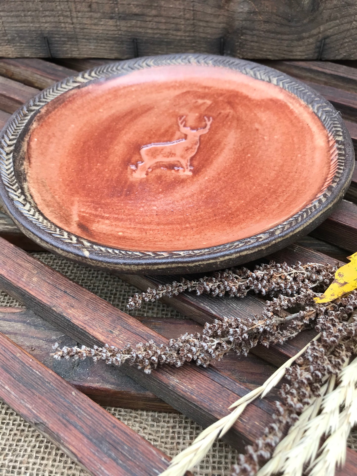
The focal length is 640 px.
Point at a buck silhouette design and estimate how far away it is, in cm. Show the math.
Pixel: (172, 150)
Edge pixels: (133, 174), (211, 121)
Apparent size = sqrt((211 - 133)^2 + (174 - 121)^2) = 94 px
Actual size: about 5.9 cm
Depth = focal length * actual size / apparent size = 640 * 5.9 / 94 = 40.2 cm
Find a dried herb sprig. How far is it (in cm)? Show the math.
Pixel: (213, 335)
Edge pixels: (57, 358), (320, 305)
Apparent size = sqrt((320 - 57)^2 + (358 - 305)^2) = 268 px
Actual size: about 12.5 cm
Depth = focal length * actual size / apparent size = 640 * 12.5 / 268 = 29.9 cm
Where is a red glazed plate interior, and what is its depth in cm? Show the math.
Pixel: (175, 158)
Edge pixels: (25, 165), (329, 151)
Apparent size = sqrt((329 - 25)^2 + (165 - 151)^2) = 304 px
Actual size: about 18.7 cm
Depth = focal length * actual size / apparent size = 640 * 18.7 / 304 = 39.4 cm
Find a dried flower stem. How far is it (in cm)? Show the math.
Pixel: (245, 281)
Edge pixels: (130, 297), (335, 270)
Apparent size = sqrt((335 - 130)^2 + (297 - 270)^2) = 207 px
Actual size: about 10.4 cm
Depth = focal length * actual size / apparent size = 640 * 10.4 / 207 = 32.2 cm
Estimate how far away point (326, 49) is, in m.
0.497
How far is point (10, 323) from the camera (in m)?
0.351
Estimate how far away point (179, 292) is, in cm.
33.8
